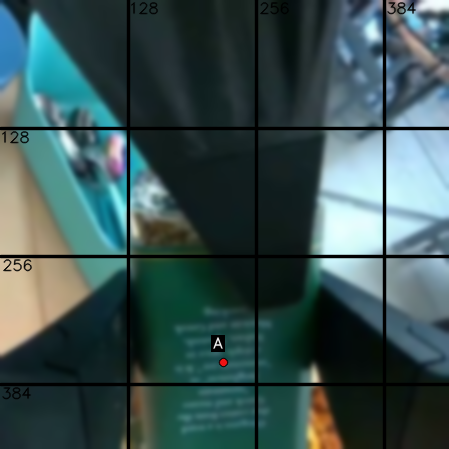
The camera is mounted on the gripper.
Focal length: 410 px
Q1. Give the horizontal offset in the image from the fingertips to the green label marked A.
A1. left by 0.3 cm

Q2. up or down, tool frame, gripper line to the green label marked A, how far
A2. down by 0.4 cm

